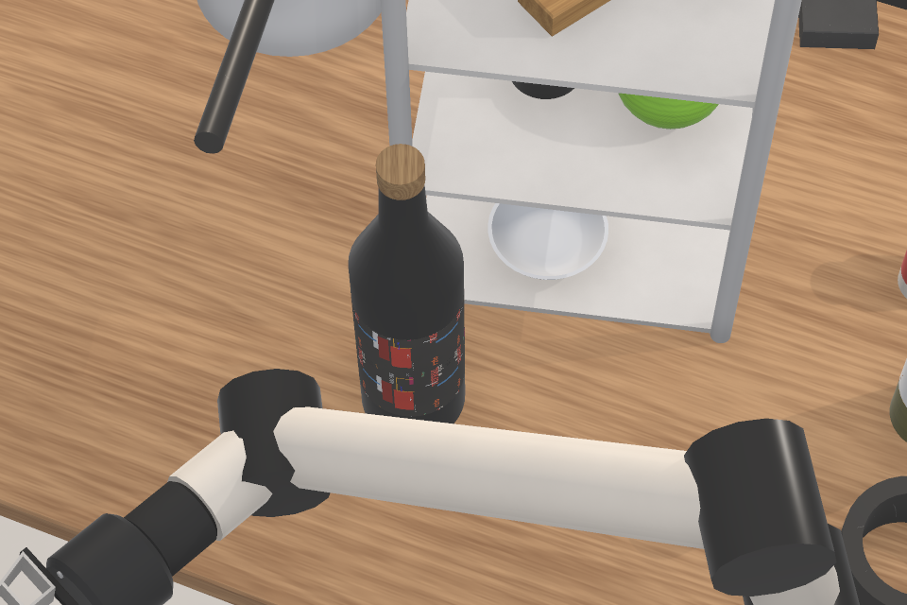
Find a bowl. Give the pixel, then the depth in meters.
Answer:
(546, 240), 1.590 meters

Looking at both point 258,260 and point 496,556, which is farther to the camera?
point 258,260

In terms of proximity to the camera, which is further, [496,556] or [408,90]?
[496,556]

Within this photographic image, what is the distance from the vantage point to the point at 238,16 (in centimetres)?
159.3

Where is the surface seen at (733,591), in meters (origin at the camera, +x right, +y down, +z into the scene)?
(0.153, 0.157, 1.141)

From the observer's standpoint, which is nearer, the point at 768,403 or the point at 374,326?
the point at 374,326

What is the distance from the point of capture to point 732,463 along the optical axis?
1122 millimetres

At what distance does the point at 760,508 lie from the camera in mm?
1105

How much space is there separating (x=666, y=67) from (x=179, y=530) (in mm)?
423

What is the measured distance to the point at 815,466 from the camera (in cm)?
150.3

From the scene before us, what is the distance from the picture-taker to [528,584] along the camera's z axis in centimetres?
145.9

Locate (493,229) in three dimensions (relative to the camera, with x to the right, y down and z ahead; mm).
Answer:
(30, -55, 1577)

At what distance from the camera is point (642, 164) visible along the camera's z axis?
1.456 metres

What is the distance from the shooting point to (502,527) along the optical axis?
1.481 meters

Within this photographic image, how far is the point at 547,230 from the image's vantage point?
5.231ft

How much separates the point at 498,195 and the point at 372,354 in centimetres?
14.1

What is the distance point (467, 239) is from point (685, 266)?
0.167m

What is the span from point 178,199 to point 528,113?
30.8cm
